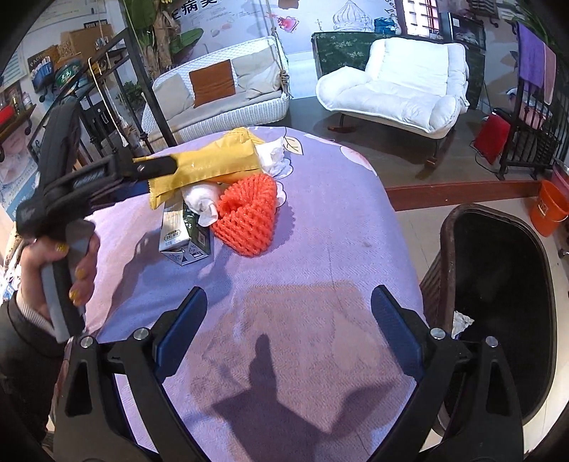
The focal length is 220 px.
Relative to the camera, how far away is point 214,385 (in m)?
0.128

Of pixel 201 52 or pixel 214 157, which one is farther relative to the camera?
pixel 201 52

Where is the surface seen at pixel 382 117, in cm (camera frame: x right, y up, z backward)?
(44.1, 52.9, -85.8)

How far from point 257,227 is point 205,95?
172.3 centimetres

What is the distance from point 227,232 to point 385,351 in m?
0.165

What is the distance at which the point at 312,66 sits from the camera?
1.813 metres

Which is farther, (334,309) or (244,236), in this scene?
(244,236)

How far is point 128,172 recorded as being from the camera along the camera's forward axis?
0.397 feet

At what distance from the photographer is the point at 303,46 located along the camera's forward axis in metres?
1.673

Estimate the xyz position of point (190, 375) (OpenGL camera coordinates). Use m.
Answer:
(-0.079, -0.118, -0.136)

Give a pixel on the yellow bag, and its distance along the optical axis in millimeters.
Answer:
(210, 160), 217 millimeters

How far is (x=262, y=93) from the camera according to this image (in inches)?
43.85

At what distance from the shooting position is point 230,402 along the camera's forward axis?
0.117 meters

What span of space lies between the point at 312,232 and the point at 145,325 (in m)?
0.201

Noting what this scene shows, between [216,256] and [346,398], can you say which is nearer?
[346,398]

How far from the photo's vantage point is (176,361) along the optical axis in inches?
2.78

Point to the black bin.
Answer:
[498,302]

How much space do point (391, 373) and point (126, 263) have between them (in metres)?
0.333

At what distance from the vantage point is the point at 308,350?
0.453 feet
